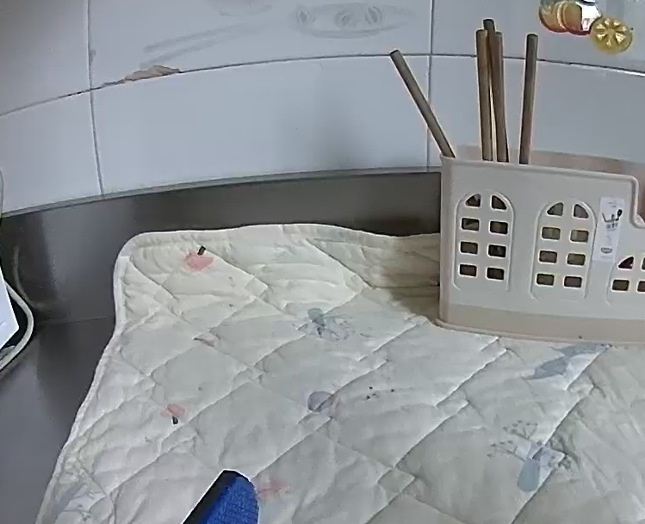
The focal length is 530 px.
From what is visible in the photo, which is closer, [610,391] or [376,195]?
[610,391]

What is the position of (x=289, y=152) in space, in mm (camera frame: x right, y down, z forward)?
(-34, -102, 496)

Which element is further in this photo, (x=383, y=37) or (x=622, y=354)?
(x=383, y=37)

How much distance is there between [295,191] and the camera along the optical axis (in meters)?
0.489

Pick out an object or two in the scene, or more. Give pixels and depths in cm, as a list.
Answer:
- cream house-shaped utensil holder (552, 252): 37.6 cm
- quilted mat (466, 502): 25.4 cm

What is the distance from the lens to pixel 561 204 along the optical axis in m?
0.359

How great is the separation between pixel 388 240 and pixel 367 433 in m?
0.195

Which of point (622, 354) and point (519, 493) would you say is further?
point (622, 354)

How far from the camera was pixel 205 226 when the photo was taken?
1.652ft

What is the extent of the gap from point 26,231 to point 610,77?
624 millimetres

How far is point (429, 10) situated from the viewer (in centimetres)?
43.9

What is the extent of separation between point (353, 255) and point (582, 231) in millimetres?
203

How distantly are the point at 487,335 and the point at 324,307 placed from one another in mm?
149

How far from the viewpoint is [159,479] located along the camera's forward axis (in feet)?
0.969

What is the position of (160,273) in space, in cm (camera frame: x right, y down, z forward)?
(-15.6, 0.7, 49.4)

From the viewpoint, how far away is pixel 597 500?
0.237 meters

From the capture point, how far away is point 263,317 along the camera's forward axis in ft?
1.547

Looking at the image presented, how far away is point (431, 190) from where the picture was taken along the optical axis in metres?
0.481
